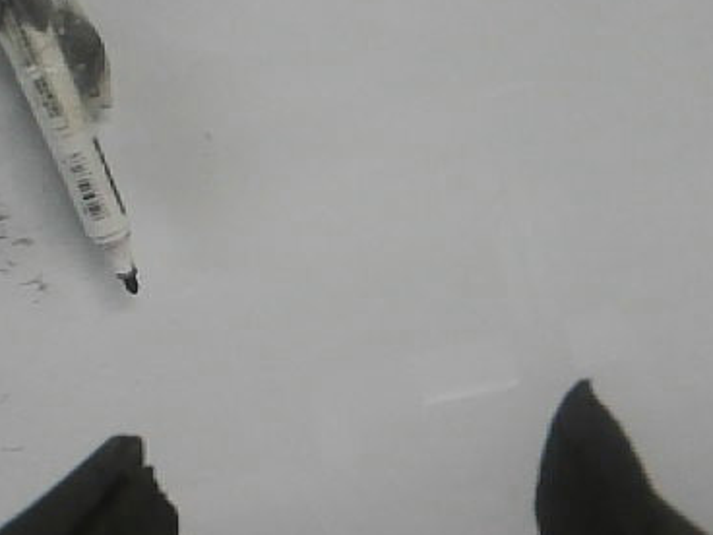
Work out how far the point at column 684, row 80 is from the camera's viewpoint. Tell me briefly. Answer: Somewhere near 14.1 in.
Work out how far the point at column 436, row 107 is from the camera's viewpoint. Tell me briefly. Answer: Somewhere near 13.5 in.
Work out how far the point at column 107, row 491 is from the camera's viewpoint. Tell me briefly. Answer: Somewhere near 3.9 in.
